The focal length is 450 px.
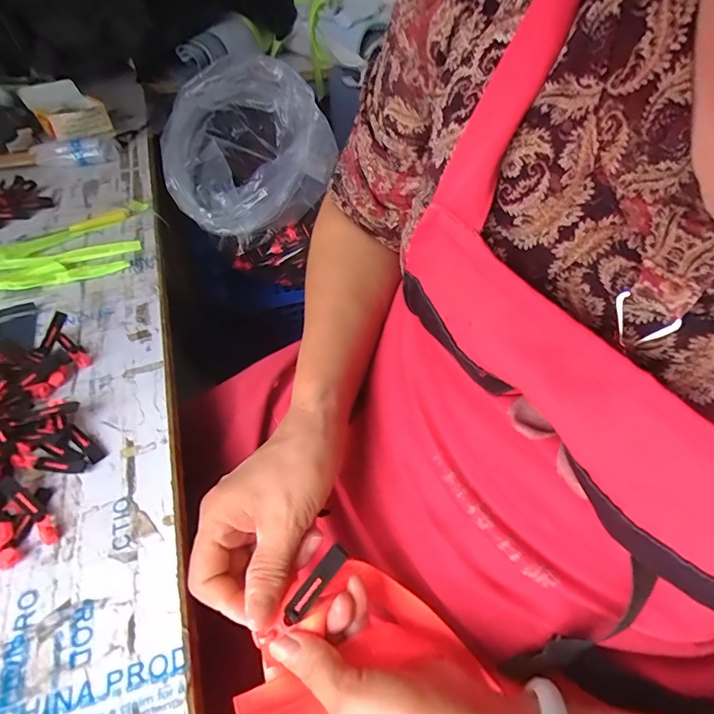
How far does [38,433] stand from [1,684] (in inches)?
7.20

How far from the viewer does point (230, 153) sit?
2.331 ft

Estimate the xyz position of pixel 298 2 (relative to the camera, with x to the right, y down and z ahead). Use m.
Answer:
(-0.140, -0.848, 1.081)

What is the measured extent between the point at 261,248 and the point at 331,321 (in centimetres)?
42.3

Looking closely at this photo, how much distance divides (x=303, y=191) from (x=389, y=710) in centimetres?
64.6

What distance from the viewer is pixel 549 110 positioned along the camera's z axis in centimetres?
18.8

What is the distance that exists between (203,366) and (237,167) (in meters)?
0.361

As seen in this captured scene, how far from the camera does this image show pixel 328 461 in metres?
0.279

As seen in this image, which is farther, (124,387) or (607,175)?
(124,387)

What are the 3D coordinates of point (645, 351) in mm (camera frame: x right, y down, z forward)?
(120, -2, 188)

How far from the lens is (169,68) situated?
1037mm

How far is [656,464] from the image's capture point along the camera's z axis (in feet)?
0.535

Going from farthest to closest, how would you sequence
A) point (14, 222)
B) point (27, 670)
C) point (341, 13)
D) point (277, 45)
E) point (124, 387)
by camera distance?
point (277, 45)
point (341, 13)
point (14, 222)
point (124, 387)
point (27, 670)

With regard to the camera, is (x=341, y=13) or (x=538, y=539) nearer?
(x=538, y=539)

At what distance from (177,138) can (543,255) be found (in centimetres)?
64.7

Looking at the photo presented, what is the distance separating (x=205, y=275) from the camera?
0.865m

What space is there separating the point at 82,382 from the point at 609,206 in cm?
46.1

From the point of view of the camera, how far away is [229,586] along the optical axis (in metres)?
0.264

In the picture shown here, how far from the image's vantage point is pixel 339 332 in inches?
13.37

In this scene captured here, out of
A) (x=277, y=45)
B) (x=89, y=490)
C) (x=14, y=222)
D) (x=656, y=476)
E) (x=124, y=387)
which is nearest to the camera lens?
(x=656, y=476)

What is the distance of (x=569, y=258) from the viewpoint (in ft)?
0.659

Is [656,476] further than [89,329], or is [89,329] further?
[89,329]

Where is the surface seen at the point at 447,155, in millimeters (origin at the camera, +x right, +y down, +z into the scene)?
(43, -97, 217)
